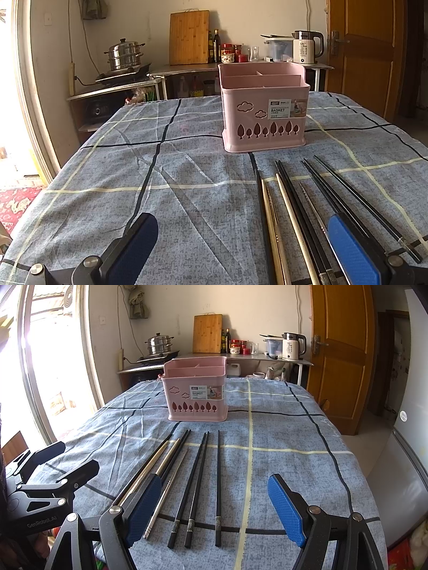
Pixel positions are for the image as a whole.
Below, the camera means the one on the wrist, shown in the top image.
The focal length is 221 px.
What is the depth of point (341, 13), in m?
1.240
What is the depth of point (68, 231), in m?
0.203
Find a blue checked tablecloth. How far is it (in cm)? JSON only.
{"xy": [181, 199], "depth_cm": 26.9}
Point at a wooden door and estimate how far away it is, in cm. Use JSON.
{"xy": [361, 20], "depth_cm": 126.3}
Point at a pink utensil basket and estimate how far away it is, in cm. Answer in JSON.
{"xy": [263, 111], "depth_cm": 35.5}
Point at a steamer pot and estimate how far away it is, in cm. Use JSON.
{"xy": [124, 54], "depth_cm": 124.5}
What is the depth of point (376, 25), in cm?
128.2
